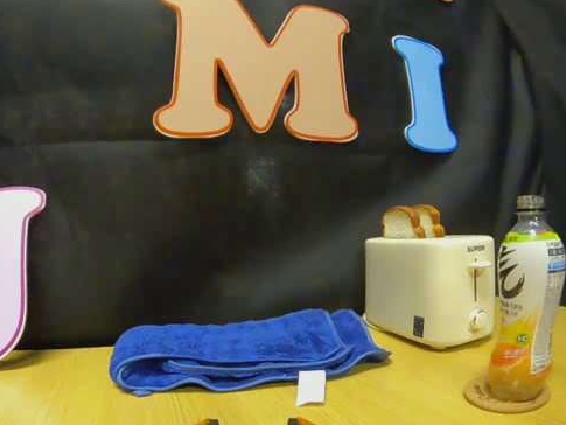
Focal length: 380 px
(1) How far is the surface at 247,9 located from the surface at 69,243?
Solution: 25.0 inches
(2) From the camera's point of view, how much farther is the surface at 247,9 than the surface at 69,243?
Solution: 4.4 inches
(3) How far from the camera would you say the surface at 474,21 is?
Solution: 40.1 inches
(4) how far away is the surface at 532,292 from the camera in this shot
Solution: 11.3 inches
